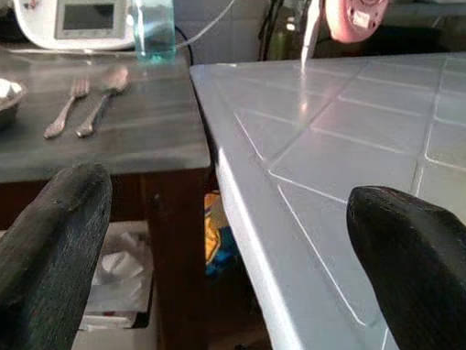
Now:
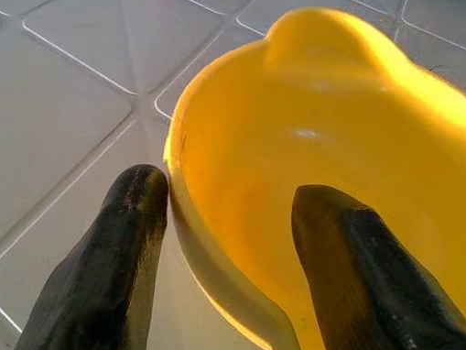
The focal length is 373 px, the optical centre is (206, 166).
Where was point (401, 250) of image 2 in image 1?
on the gripper
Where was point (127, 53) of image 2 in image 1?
[383, 134]
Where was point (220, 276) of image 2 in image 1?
out of view
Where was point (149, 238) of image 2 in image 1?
on the gripper
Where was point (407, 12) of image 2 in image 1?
out of view
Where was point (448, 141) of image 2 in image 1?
out of view
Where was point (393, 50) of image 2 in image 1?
out of view
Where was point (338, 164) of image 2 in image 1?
out of view
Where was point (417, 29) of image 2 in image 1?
out of view
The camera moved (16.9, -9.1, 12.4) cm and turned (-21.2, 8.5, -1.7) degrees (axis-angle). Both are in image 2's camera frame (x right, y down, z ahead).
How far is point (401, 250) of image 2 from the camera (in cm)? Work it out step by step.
Same point in image 1: it moves with the camera, so can't triangulate
Depth by eye ≈ 6.8 cm
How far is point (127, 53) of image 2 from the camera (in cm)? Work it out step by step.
Same point in image 1: (383, 134)
Lens distortion: small
Without the rotation = (383, 134) rotated by (21.2, -8.5, 1.7) degrees = (336, -5)
Disparity in x = 336 - 127 = 209 px
Pixels from centre = 336 - 206 = 130 px
Depth = (focal length · move right - pixels from centre · move ahead) / disparity = (373 · 16.9 - 130 · 12.4) / 209 = (6303.7 - 1612) / 209 = 4691.7 / 209 = 22.4 cm
